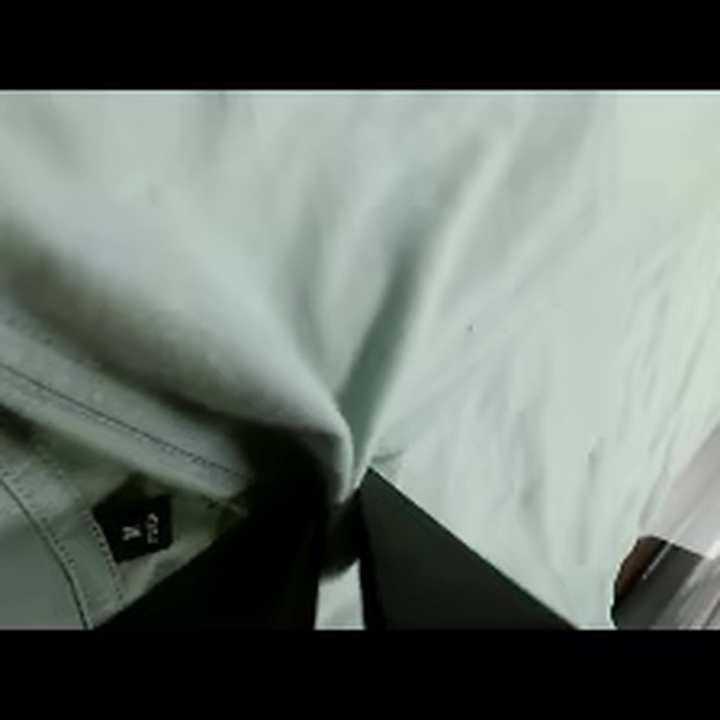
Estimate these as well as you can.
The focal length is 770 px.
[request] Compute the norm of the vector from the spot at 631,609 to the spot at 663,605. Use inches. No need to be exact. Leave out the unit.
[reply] 1
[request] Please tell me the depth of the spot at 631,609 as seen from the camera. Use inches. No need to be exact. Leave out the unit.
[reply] 23
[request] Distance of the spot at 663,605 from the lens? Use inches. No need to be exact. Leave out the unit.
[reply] 23
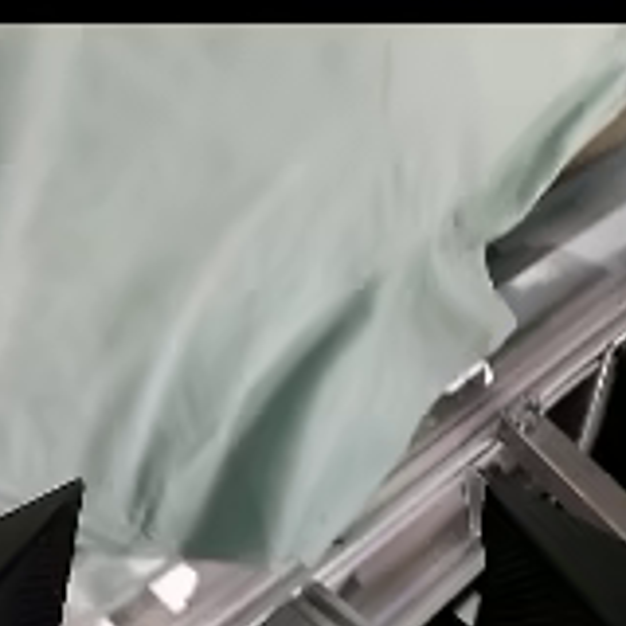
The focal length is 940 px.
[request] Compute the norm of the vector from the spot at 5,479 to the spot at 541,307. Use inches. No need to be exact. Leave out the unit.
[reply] 14
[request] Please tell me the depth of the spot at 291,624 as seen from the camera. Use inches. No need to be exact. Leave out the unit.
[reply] 16
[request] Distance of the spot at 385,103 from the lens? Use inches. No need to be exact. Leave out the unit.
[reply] 14
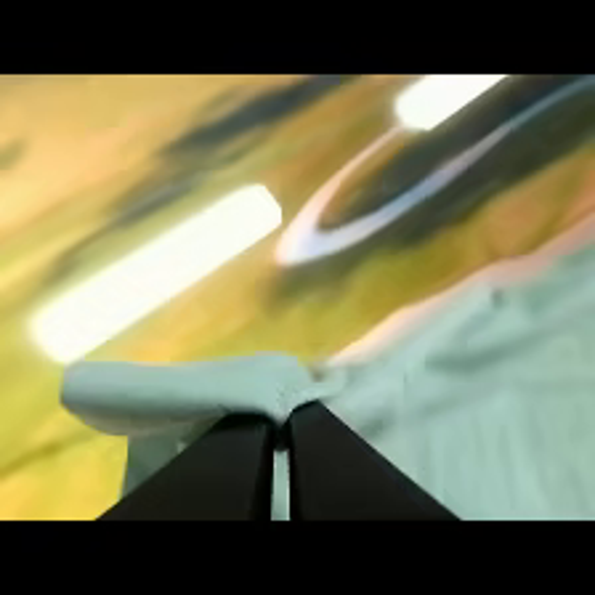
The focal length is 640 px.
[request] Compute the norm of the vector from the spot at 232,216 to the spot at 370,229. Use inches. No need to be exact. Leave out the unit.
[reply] 4
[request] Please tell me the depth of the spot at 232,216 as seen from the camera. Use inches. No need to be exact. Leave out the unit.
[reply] 18
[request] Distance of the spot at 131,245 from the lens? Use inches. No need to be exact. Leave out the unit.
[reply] 17
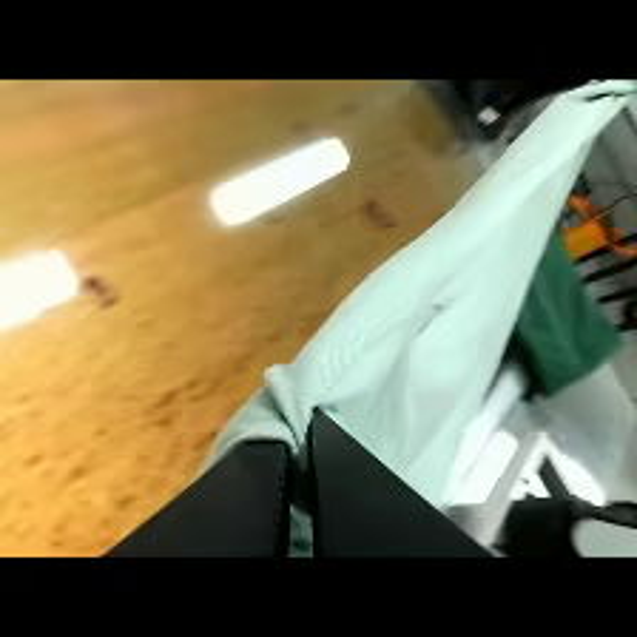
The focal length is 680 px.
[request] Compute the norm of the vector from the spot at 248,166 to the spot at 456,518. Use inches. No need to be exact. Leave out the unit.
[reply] 19
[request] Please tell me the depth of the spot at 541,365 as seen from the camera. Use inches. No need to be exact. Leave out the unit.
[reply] 40
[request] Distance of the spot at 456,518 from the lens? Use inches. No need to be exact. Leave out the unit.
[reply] 32
